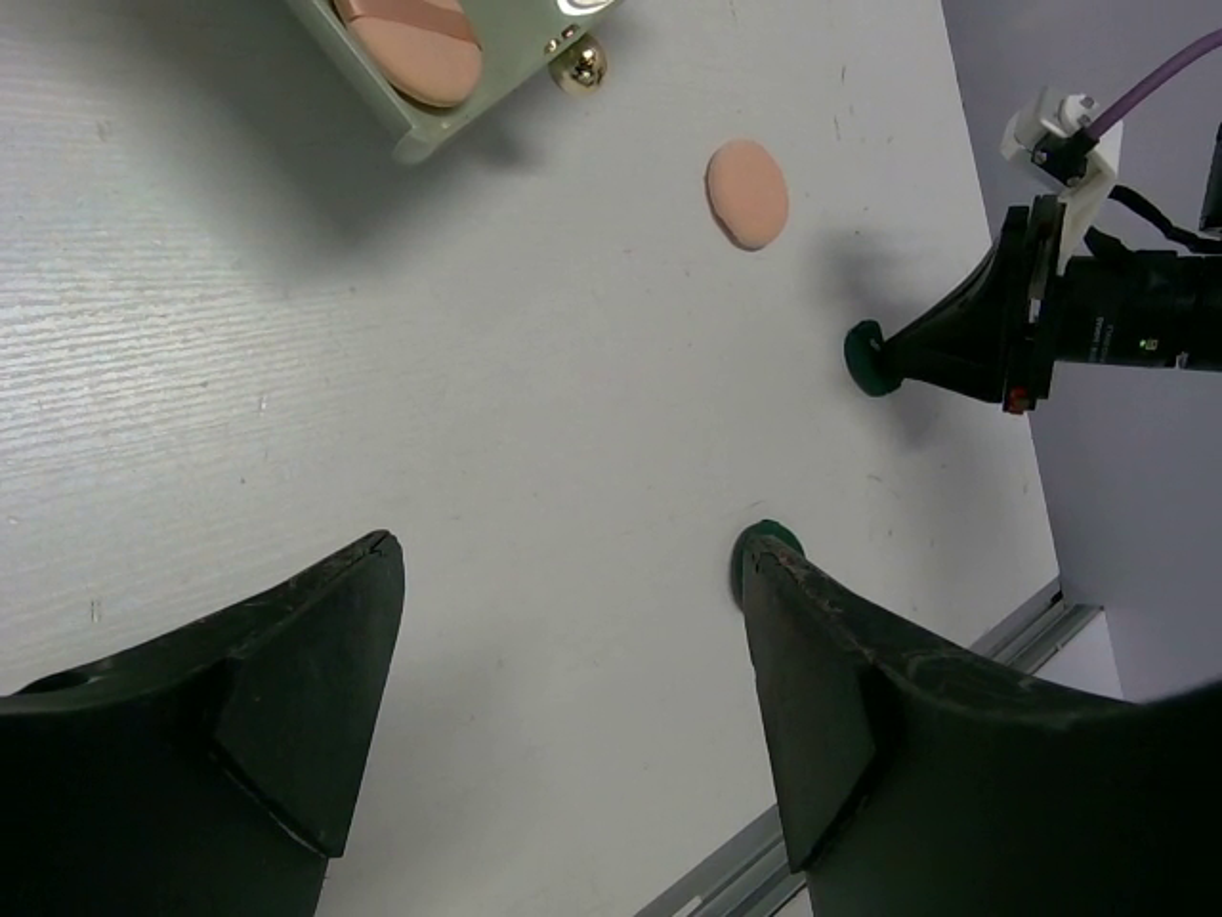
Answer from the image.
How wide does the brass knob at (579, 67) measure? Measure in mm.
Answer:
roughly 21 mm
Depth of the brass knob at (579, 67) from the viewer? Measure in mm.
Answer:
roughly 283 mm
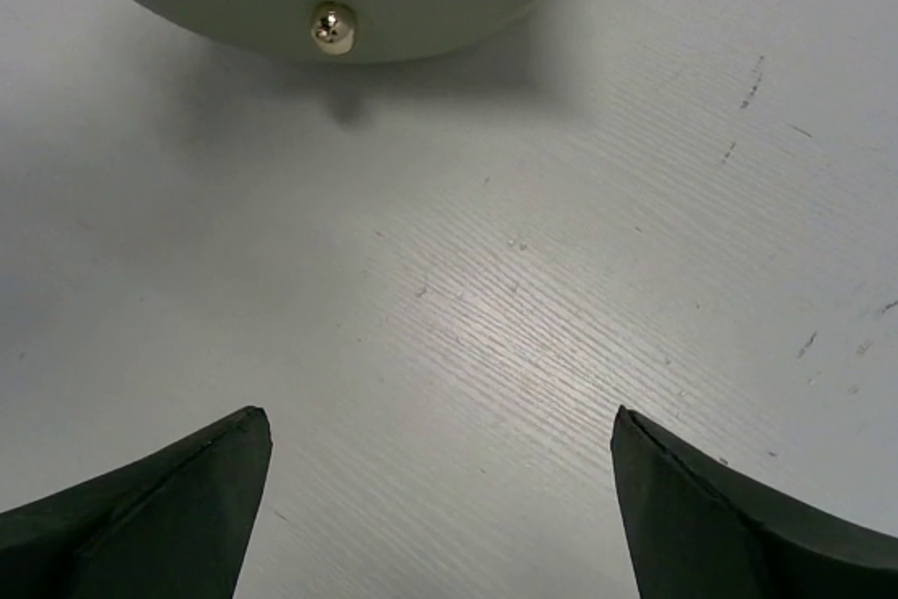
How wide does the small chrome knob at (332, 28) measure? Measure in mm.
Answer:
roughly 21 mm
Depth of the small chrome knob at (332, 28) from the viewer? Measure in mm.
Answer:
roughly 295 mm
